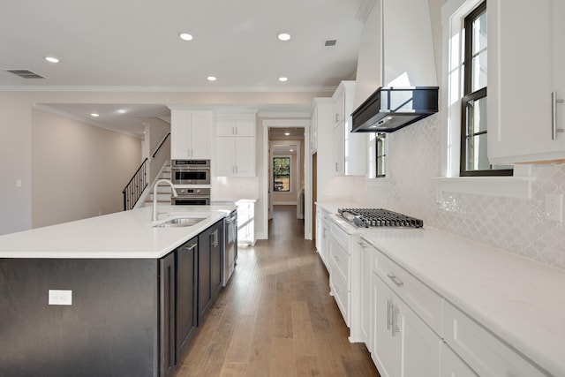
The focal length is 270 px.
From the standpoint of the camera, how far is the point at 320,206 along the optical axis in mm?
4008

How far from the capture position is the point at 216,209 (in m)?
3.44

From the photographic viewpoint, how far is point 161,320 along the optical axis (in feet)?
5.04

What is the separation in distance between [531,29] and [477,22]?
1.08 m

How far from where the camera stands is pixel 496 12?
1042 mm

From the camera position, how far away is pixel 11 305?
1.51 metres

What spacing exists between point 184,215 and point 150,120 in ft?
17.8

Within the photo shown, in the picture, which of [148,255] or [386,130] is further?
[386,130]

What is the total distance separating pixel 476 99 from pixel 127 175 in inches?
376

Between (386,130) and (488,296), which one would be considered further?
(386,130)

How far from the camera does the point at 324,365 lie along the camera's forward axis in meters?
1.91

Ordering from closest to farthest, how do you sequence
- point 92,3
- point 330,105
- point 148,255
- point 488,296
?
point 488,296, point 148,255, point 92,3, point 330,105

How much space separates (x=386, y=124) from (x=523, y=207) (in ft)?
4.47

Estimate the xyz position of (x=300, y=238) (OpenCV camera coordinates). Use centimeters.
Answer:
(40, 111, 605)

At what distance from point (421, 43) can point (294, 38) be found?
67.7 inches

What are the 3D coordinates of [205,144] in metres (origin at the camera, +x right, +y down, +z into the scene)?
(-1.49, -0.85, 5.30)

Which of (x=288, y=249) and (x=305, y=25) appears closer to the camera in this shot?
(x=305, y=25)

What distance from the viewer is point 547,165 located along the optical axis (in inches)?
46.5

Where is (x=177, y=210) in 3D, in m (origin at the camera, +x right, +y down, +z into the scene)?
(-1.26, 0.27, 3.31)

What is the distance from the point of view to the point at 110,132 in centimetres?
802

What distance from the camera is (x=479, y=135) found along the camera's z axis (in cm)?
173

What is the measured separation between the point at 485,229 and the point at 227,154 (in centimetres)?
474

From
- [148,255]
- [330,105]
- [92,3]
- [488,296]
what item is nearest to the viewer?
[488,296]
